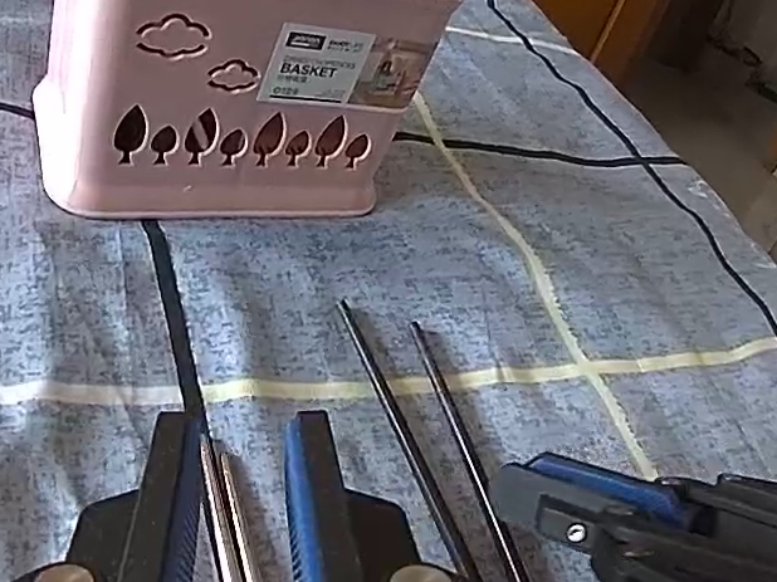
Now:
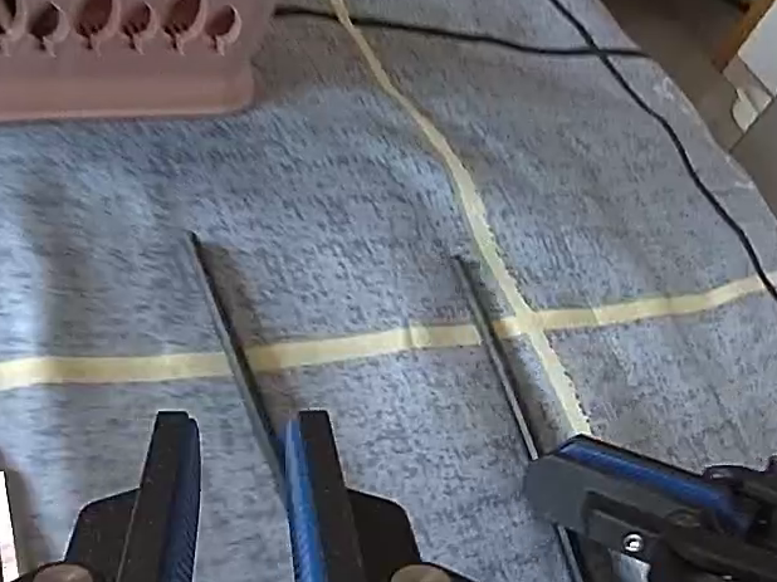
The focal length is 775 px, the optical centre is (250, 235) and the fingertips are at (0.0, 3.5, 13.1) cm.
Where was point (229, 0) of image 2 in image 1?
[364, 129]
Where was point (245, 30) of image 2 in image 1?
[373, 152]
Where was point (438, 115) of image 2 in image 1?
[514, 216]
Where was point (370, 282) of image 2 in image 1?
[470, 336]
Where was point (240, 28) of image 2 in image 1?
[370, 150]
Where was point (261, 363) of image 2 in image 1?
[398, 390]
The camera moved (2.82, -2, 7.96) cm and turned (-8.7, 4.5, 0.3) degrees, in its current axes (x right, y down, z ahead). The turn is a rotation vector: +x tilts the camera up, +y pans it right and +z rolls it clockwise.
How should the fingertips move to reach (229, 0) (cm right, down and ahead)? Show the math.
Same point in image 1: (364, 129)
Lens distortion: small
Corrected for the turn = (364, 129) rotated by (8.7, -4.5, -0.3) degrees = (304, 7)
Shift in x = 304 − 229 = 75 px
Pixels from centre = 304 − 250 = 54 px
Depth = (focal length × move right − pixels from centre × move ahead) ÷ shift = (775 × 2.82 − 54 × 7.96) ÷ 75 = (2185.5 − 429.84) ÷ 75 = 1755.66 ÷ 75 = 23.4 cm
Right of the camera ≈ -0.7 cm
Down from the camera ≈ -7.4 cm
From the fingertips = (right, down, depth) − fingertips = (-0.7, -7.4, 23.4) − (0.0, 3.5, 13.1) = (-0.7, -10.9, 10.3) cm
Between the fingers? no
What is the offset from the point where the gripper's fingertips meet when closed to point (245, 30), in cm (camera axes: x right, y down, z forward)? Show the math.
Same point in image 1: (373, 152)
Lens distortion: small
Corrected for the turn = (373, 152) rotated by (8.7, -4.5, -0.3) degrees = (313, 31)
Shift in x = 313 − 245 = 68 px
Pixels from centre = 313 − 250 = 63 px
Depth = (focal length × move right − pixels from centre × move ahead) ÷ shift = (775 × 2.82 − 63 × 7.96) ÷ 68 = (2185.5 − 501.48) ÷ 68 = 1684.02 ÷ 68 = 24.8 cm
Right of the camera = (x − centre x) × depth ÷ focal length = (245 − 250) × 24.8 ÷ 775 = -0.2 cm
Down from the camera = (y − centre y) × depth ÷ focal length = (30 − 235) × 24.8 ÷ 775 = -6.6 cm
From the fingertips = (right, down, depth) − fingertips = (-0.2, -6.6, 24.8) − (0.0, 3.5, 13.1) = (-0.2, -10.1, 11.7) cm
Between the fingers? no
